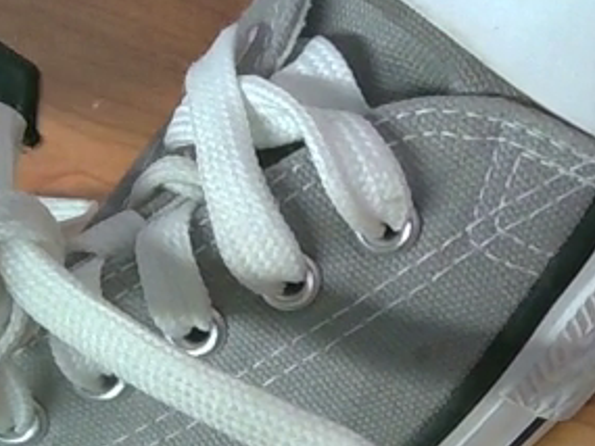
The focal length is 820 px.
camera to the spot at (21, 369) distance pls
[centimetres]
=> 12.7 centimetres or so.
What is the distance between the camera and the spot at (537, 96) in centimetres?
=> 10.8 centimetres.
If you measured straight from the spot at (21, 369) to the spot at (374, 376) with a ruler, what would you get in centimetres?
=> Somewhere around 5.2 centimetres.
